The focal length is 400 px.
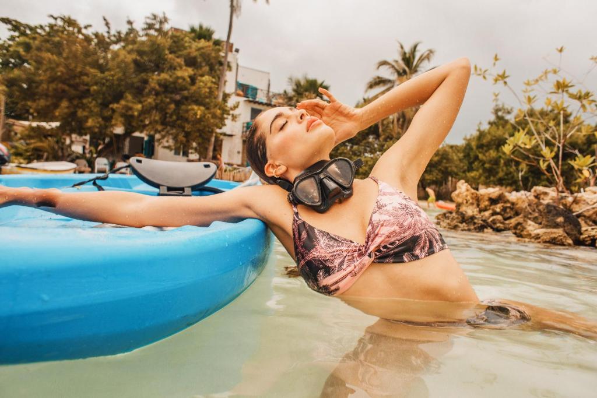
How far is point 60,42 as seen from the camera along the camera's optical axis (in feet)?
56.5

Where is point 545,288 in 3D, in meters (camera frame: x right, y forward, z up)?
(1.89, 3.03, -0.68)

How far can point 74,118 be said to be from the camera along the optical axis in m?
16.6

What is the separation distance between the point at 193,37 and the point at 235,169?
13.5 meters

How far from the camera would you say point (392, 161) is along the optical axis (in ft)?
6.29

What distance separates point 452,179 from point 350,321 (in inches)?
1018

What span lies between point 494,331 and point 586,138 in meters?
22.7

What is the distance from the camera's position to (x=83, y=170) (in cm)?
1066

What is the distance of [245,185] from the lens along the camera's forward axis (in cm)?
351

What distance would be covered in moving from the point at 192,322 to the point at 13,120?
20.3m

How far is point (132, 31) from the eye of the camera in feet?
58.4

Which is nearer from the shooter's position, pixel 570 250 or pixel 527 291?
pixel 527 291

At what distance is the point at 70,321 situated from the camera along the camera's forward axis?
107 cm

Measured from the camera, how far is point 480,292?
9.15 feet

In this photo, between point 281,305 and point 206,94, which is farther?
point 206,94

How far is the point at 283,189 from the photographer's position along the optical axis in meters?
1.83

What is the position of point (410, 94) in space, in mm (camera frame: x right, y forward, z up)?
(602, 2141, 562)

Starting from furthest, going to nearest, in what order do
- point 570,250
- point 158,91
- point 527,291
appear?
1. point 158,91
2. point 570,250
3. point 527,291

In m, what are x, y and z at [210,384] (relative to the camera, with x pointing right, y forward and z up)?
(-0.29, 1.30, -0.61)

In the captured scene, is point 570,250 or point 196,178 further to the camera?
point 570,250

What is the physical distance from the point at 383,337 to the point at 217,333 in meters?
0.70

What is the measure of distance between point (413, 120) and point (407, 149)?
0.68 ft

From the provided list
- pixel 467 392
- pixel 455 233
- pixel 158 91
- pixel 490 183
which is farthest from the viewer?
pixel 490 183
